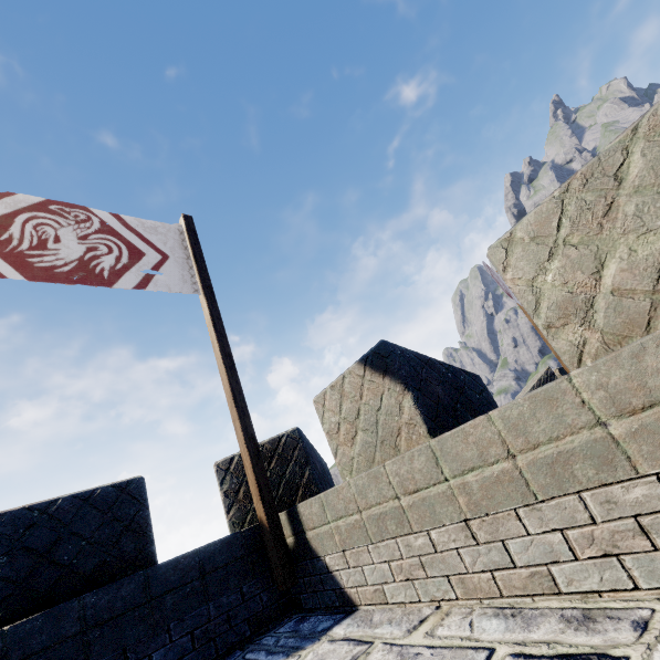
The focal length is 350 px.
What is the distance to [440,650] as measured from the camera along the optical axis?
1.95 metres

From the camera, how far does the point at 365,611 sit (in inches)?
120

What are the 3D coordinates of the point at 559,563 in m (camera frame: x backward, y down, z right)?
(-1.94, 1.28, 1.26)

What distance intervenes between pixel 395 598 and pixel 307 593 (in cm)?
140

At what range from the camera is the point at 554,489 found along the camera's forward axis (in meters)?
1.94

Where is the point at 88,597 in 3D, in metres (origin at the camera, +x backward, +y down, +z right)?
(-3.17, 2.45, -2.20)

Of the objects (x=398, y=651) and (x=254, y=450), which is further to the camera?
(x=254, y=450)

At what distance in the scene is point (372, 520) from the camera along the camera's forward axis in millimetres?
3021

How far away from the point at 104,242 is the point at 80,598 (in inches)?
158

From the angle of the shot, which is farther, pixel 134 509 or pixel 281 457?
pixel 281 457

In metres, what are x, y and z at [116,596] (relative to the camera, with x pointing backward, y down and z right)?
(-3.27, 2.51, -2.01)

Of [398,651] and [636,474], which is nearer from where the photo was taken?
[636,474]

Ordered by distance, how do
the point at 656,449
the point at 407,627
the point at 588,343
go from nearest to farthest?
the point at 656,449 < the point at 588,343 < the point at 407,627

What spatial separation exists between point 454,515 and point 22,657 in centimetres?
362

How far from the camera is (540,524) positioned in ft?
6.60

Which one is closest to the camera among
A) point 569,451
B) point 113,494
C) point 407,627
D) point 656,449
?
point 656,449

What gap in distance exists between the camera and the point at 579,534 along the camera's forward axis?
1865 mm

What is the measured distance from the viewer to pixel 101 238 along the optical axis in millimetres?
4761

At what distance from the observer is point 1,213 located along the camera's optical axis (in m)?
4.15

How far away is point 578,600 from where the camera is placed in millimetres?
1862

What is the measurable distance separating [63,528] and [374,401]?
341cm

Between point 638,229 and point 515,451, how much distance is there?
1364 millimetres

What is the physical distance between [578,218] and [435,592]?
2687 mm
